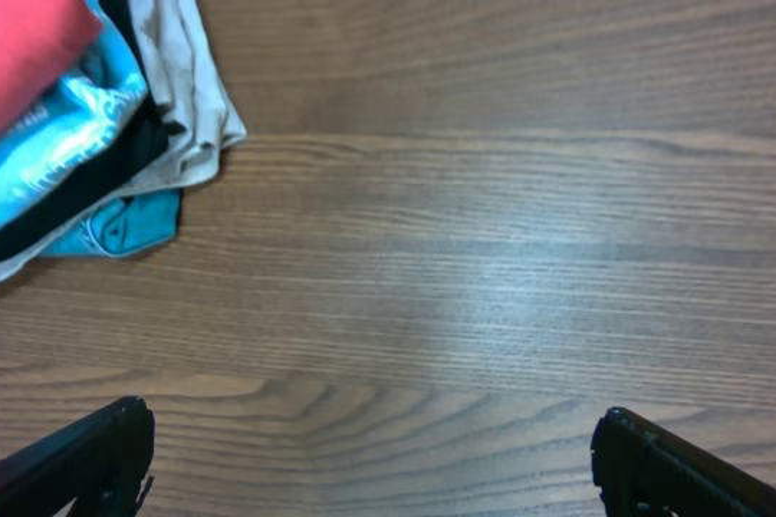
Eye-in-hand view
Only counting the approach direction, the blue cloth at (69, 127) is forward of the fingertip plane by 0.155 metres.
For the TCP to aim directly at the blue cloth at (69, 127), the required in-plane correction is 0.146 metres left and 0.032 metres up.
